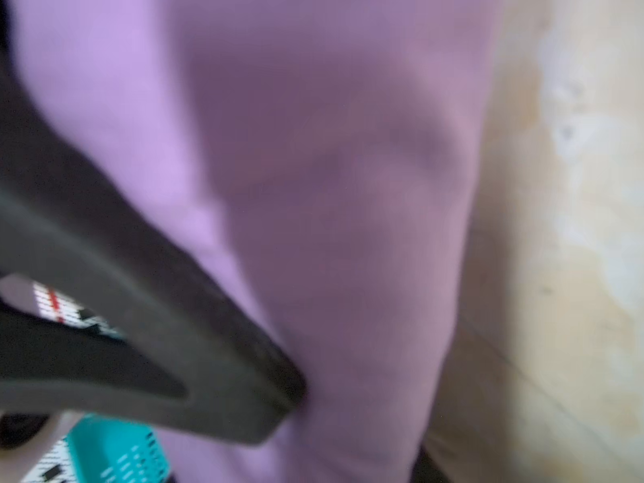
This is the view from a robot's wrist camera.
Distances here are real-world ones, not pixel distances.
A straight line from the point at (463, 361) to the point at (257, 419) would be 53 millimeters long.
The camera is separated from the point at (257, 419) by 43 millimeters.
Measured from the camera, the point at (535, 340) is 59 millimeters away.
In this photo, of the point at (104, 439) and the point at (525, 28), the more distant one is the point at (104, 439).
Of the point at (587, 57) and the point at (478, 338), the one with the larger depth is the point at (478, 338).
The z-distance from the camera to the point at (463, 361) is 70 millimeters.
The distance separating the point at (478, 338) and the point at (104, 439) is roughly 354 millimeters.
